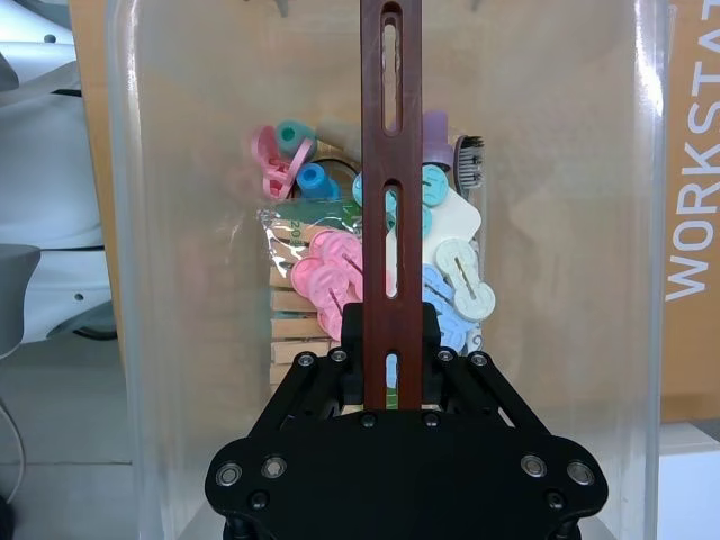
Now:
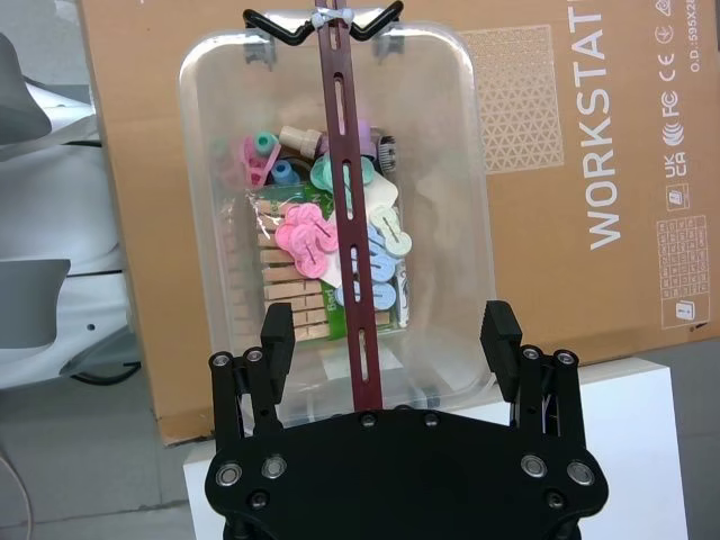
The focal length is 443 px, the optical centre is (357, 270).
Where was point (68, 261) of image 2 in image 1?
[36, 251]
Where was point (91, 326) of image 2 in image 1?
[79, 296]
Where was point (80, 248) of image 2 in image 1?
[62, 221]
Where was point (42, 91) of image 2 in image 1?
[27, 16]
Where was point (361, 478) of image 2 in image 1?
on the gripper
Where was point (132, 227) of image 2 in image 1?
[115, 222]
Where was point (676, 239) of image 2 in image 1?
out of view
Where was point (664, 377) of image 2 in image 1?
out of view
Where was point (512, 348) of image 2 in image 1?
on the gripper
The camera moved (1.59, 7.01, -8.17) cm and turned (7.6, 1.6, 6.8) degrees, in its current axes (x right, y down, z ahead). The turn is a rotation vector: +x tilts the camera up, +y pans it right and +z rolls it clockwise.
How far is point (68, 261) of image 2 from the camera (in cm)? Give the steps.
Same point in image 1: (36, 251)
Lens distortion: small
Without the rotation = (36, 251) rotated by (-7.6, -1.6, -6.8) degrees = (17, 350)
Parallax in y = 350 - 261 = 89 px
Pixels from centre = 350 - 270 = 80 px
Depth = (focal length * move down - pixels from centre * move ahead) / parallax = (443 * 7.01 - 80 * (-8.17)) / 89 = (3105.43 - (-653.6)) / 89 = 3759.03 / 89 = 42.2 cm
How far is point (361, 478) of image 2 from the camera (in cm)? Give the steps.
Same point in image 1: it moves with the camera, so can't triangulate
Estimated depth ≈ 10.6 cm
